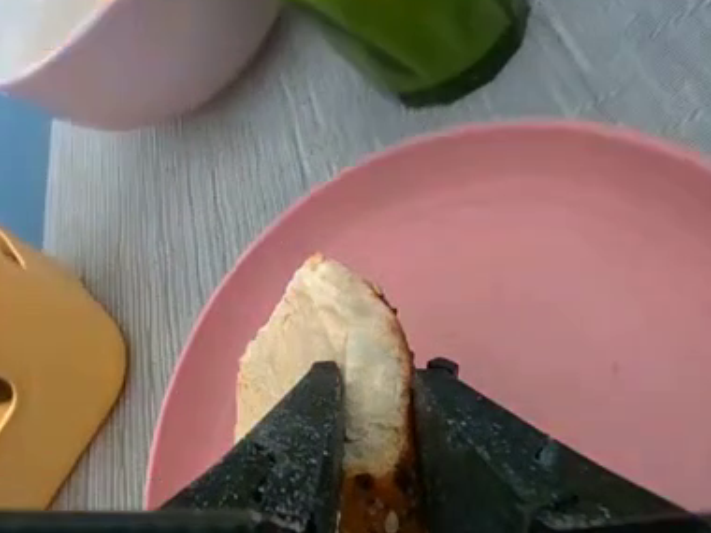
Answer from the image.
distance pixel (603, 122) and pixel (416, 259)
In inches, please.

2.8

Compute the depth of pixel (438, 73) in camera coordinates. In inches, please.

8.4

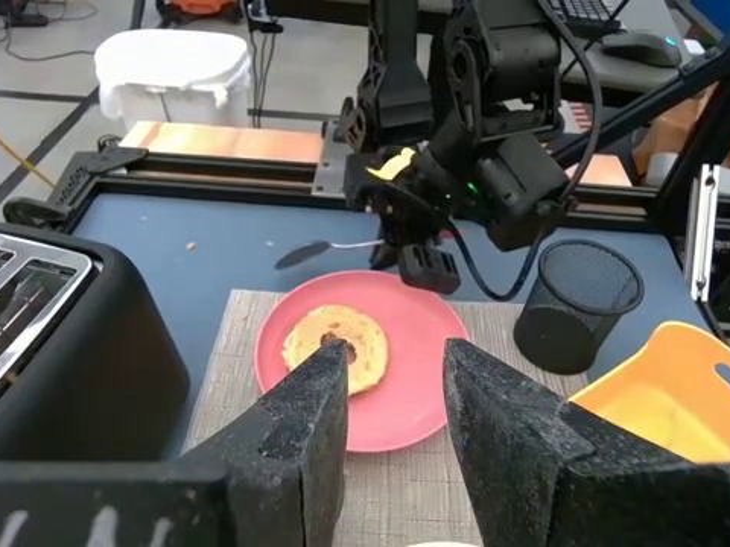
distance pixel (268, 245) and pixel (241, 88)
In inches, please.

42.0

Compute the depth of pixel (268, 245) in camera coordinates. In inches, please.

23.2

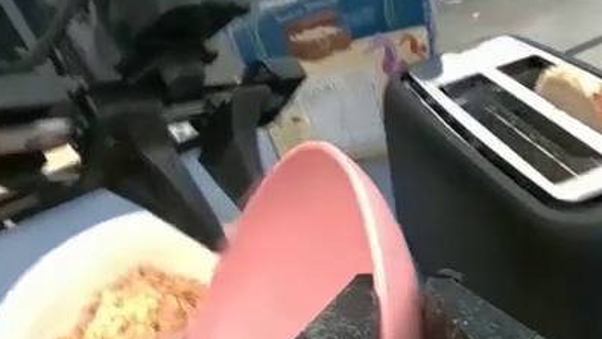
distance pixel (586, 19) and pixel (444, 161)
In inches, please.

110.0

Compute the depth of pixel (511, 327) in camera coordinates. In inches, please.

2.8

